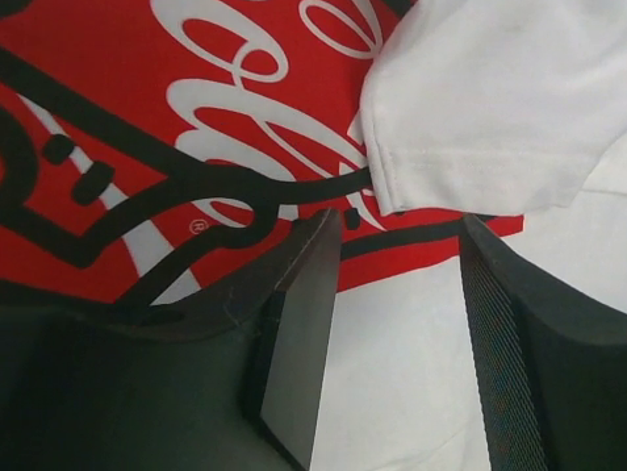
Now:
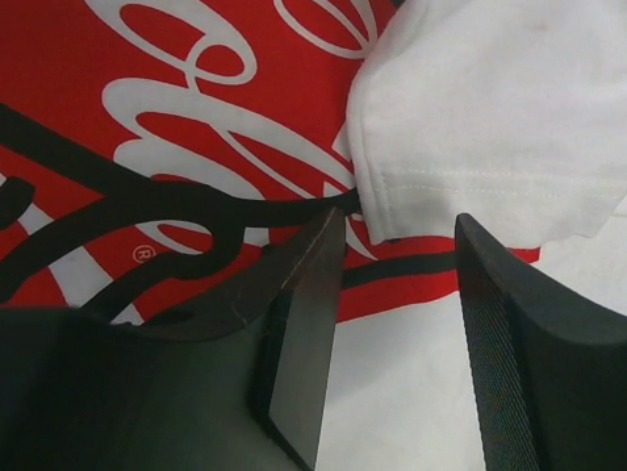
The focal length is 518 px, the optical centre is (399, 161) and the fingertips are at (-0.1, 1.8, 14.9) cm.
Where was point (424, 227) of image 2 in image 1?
[426, 200]
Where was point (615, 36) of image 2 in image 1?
[577, 35]
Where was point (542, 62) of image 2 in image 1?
[517, 59]
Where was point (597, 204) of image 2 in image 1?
[569, 177]
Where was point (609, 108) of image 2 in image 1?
[575, 96]
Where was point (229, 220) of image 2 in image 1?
[266, 198]
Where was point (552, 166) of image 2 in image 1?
[530, 145]
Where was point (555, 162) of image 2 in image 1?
[532, 141]
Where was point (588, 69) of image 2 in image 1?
[556, 62]
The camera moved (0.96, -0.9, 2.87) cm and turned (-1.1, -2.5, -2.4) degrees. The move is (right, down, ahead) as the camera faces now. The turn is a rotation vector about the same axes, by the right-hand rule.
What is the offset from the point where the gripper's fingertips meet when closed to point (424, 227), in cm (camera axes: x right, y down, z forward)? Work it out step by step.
Match in image 1: (426, 200)
Lens distortion: small
Without the rotation = (426, 200) rotated by (1.1, 2.5, 2.4) degrees = (447, 192)
Parallax in y = 192 - 227 = -35 px
Pixels from centre = 192 - 161 = 31 px
Depth = (focal length * move down - pixels from centre * move ahead) / parallax = (518 * (-0.9) - 31 * 2.87) / (-35) = (-466.2 - 88.97) / (-35) = -555.17 / (-35) = 15.9 cm
Right of the camera = (x - centre x) * depth / focal length = (424 - 399) * 15.9 / 518 = 0.8 cm
Down from the camera = (y - centre y) * depth / focal length = (227 - 161) * 15.9 / 518 = 2.0 cm
From the fingertips = (right, down, depth) - fingertips = (0.8, 2.0, 15.9) - (-0.1, 1.8, 14.9) = (0.9, 0.2, 1.0) cm
Between the fingers? yes
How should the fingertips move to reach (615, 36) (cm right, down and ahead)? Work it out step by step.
Match in image 1: (577, 35)
Lens distortion: small
Without the rotation = (577, 35) rotated by (1.1, 2.5, 2.4) degrees = (609, 30)
Parallax in x = 609 - 615 = -6 px, too small to triangulate
Depth: about 16.9 cm
Right of the camera = (x - centre x) * depth / focal length = (615 - 399) * 16.9 / 518 = 7.0 cm
Down from the camera = (y - centre y) * depth / focal length = (36 - 161) * 16.9 / 518 = -4.1 cm
From the fingertips = (right, down, depth) - fingertips = (7.0, -4.1, 16.9) - (-0.1, 1.8, 14.9) = (7.1, -5.9, 2.0) cm
Between the fingers? no
